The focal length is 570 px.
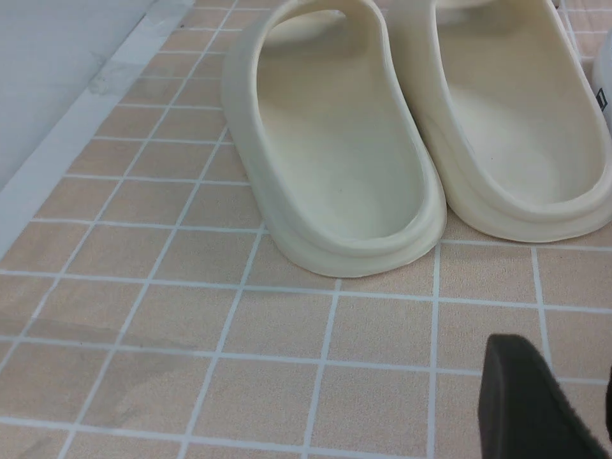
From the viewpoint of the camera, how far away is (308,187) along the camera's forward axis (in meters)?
0.313

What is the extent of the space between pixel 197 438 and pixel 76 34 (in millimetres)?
457

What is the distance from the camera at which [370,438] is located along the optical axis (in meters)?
0.231

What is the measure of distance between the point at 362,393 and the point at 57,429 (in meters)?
0.130

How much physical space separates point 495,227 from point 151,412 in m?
0.184

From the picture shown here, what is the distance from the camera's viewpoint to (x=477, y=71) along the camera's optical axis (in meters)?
0.384

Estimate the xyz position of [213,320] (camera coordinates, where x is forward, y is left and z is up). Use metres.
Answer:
(0.284, 0.045, -0.044)

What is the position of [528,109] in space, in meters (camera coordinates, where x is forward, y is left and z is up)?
(0.344, -0.135, 0.073)

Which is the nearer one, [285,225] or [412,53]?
[285,225]

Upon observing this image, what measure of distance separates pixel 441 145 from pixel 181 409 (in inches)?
7.52

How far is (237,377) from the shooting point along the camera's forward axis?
0.851ft

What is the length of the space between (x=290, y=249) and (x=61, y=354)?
118mm

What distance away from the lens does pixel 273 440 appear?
0.775ft

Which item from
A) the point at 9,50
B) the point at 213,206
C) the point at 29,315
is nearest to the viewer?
the point at 29,315

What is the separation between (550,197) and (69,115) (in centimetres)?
33.6

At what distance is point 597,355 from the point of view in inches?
9.63

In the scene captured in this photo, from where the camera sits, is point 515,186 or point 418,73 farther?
point 418,73

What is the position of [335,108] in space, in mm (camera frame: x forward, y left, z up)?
(371, -19, 78)

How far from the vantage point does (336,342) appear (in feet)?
0.872

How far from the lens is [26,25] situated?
59.3 centimetres

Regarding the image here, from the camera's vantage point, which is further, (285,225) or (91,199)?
(91,199)

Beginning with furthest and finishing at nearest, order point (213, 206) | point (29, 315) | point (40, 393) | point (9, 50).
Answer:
point (9, 50)
point (213, 206)
point (29, 315)
point (40, 393)

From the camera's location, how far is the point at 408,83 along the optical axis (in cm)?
35.4
